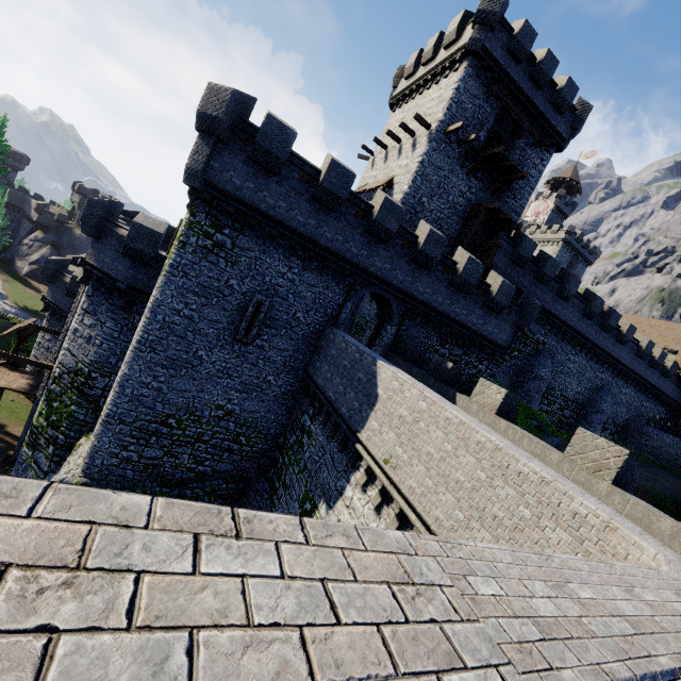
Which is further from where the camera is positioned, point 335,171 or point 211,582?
point 335,171

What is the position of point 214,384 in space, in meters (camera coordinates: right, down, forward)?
(-6.07, 2.13, 16.39)

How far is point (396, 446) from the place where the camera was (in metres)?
9.96

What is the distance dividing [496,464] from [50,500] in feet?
25.1

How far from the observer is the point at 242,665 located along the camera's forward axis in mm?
1068

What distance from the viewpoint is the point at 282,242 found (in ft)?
51.8

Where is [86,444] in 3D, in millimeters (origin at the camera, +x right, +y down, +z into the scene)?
(-13043, 5332, 17500)

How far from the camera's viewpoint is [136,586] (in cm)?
115

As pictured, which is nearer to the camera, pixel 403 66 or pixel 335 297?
pixel 335 297

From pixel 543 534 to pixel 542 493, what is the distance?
0.69 m

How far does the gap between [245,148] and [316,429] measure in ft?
40.1

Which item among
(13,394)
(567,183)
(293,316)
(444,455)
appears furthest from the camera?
(567,183)

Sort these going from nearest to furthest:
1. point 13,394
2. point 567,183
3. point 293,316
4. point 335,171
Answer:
1. point 335,171
2. point 293,316
3. point 13,394
4. point 567,183

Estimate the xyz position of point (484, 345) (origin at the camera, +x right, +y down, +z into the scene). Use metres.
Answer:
(9.28, 0.31, 21.91)

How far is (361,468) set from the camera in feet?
38.5

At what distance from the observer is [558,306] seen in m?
27.1

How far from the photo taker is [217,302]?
1545cm

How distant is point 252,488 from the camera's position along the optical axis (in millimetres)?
17859

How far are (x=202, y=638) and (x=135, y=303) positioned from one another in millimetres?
20131

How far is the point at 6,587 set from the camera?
3.22ft

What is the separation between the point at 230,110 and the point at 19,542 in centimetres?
1542

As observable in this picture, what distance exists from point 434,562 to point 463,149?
26.3 m

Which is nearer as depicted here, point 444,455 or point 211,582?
point 211,582
